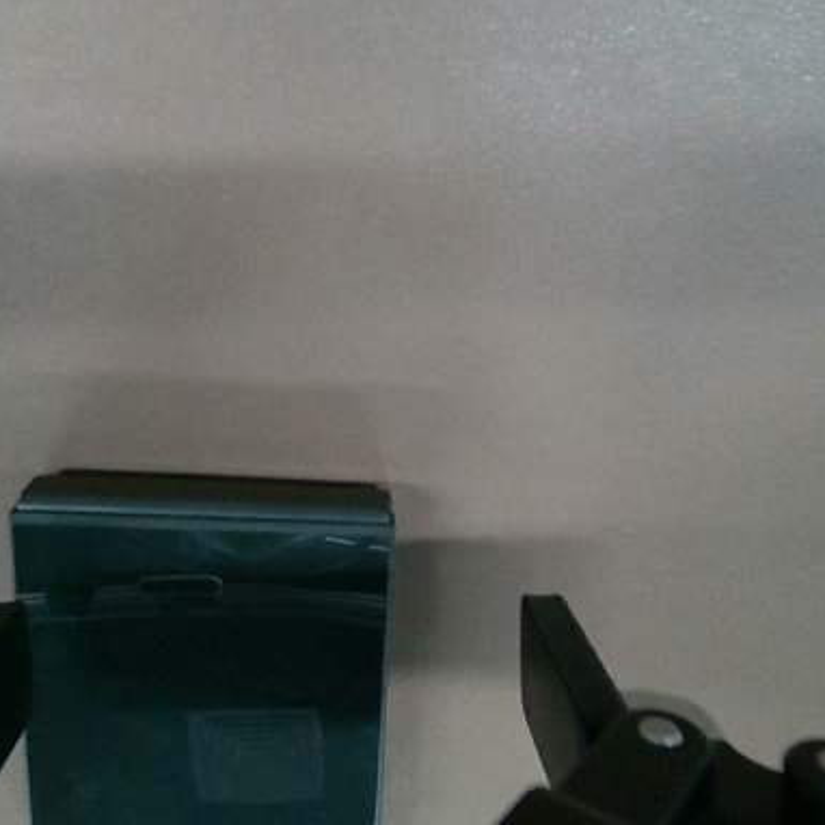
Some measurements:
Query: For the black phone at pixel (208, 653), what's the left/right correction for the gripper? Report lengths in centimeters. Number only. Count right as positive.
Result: -1.1
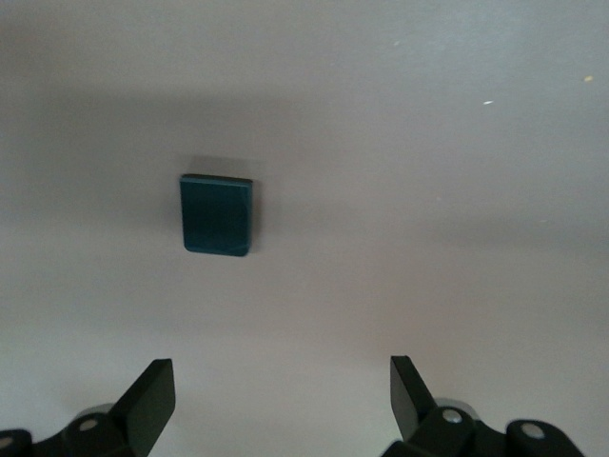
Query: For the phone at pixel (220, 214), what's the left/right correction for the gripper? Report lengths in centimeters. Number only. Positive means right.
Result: -7.5
